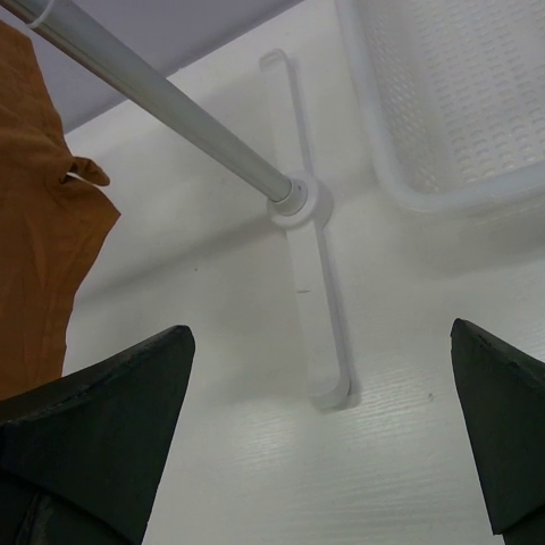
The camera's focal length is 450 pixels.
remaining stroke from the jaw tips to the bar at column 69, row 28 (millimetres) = 154
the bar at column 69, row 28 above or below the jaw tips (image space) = above
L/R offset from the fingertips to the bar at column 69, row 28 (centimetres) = 13 left
